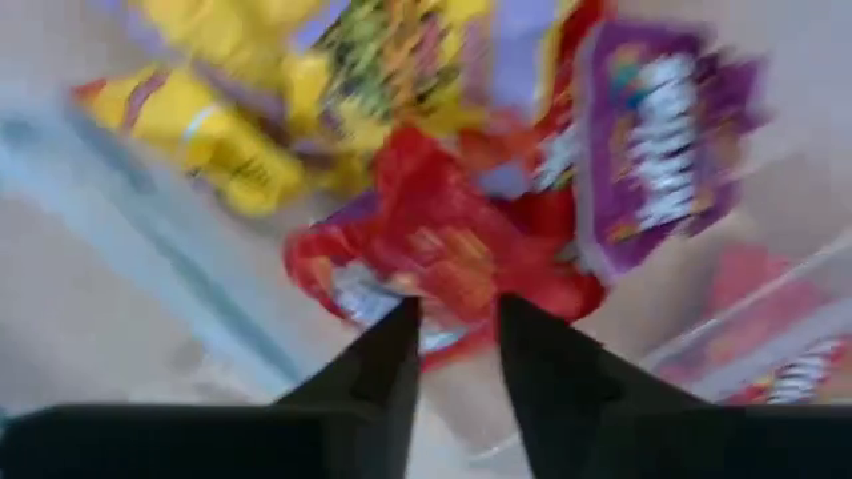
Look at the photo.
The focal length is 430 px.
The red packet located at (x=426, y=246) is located 2.8 centimetres from the end effector's fingertips.
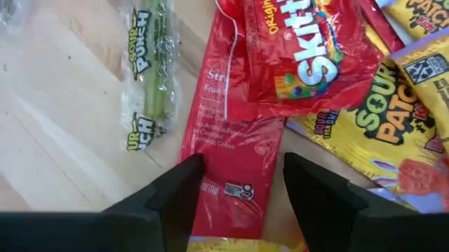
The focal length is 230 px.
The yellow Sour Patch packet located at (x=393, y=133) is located 6.2 centimetres from the end effector's fingertips.
